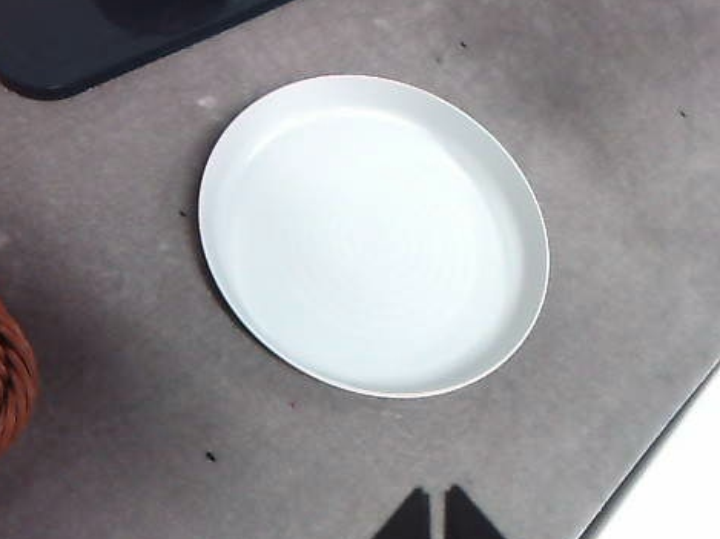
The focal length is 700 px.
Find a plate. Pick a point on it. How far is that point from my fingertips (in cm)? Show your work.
Where the fingertips would meet: pixel (443, 507), depth: about 12.3 cm
Plate: pixel (373, 232), depth: about 37.5 cm
Forward = object depth - fingertip depth = 37.5 - 12.3 = 25.2 cm
Right of the fingertips: about -3.6 cm
Down from the fingertips: about -8.8 cm
Total distance = sqrt(forward^2 + right^2 + down^2) = sqrt(25.2^2 + (-3.6)^2 + (-8.8)^2) = 26.9 cm
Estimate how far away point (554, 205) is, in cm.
42.8
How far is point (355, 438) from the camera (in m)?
0.336
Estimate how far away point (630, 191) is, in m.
0.453
